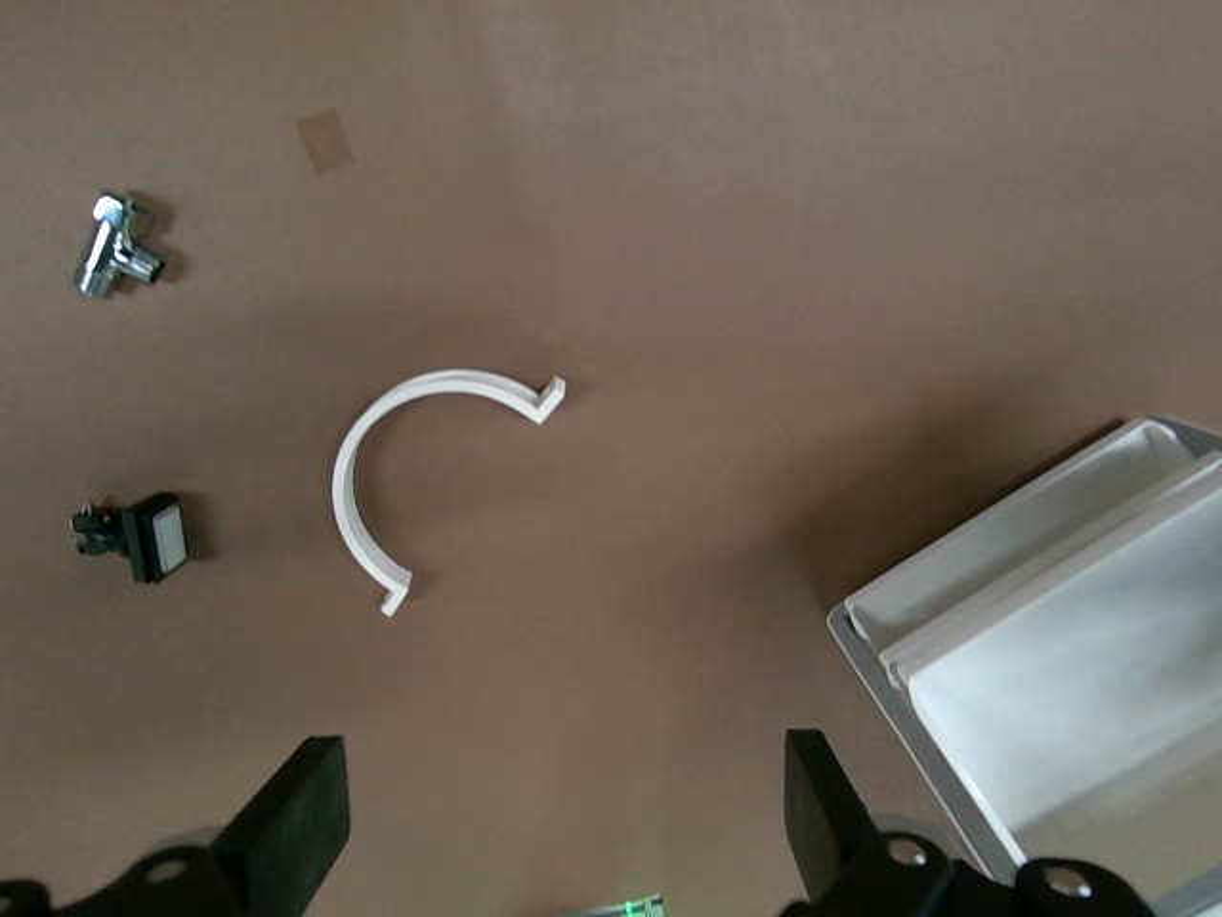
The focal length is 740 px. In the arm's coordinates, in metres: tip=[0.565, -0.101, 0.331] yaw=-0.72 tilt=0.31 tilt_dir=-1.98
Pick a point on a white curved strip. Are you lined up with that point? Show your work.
White curved strip: pixel (537, 405)
Spot straight below the gripper: (548, 371)
Offset right in the image ≈ -0.008 m
Offset up in the image ≈ -0.017 m
Image right, in the arm's axes = (cos(yaw), sin(yaw)) = (cos(-0.72), sin(-0.72)) = (0.752, -0.659)
Image up, in the arm's axes = (-sin(yaw), cos(yaw)) = (0.659, 0.752)
Move = offset right × image right + offset up × image up = -0.008 × (0.752, -0.659) + (-0.017) × (0.659, 0.752) = (-0.017, -0.008) m
Goal = tip + move = (0.565, -0.101) + (-0.017, -0.008) = (0.548, -0.109) m
Distance to move = √((-0.017)² + (-0.008)²) = 0.019 m
Lined up (within 0.02 m)? 0.019 < 0.02, so yes
